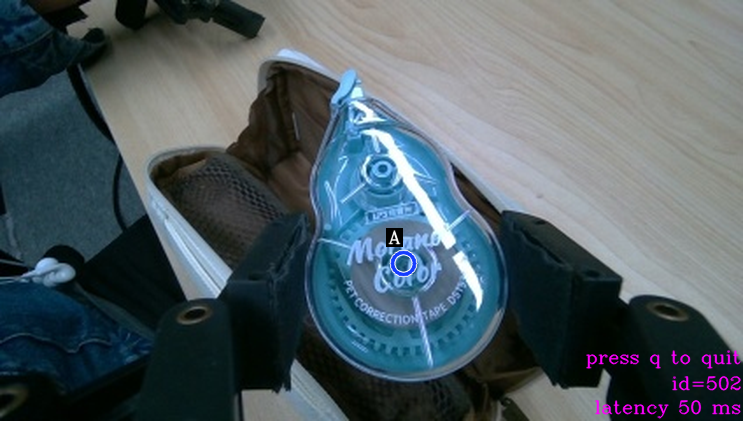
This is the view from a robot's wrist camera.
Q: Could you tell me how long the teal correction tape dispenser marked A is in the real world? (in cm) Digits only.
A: 6.0
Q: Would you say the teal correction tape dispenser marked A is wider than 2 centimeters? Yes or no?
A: yes
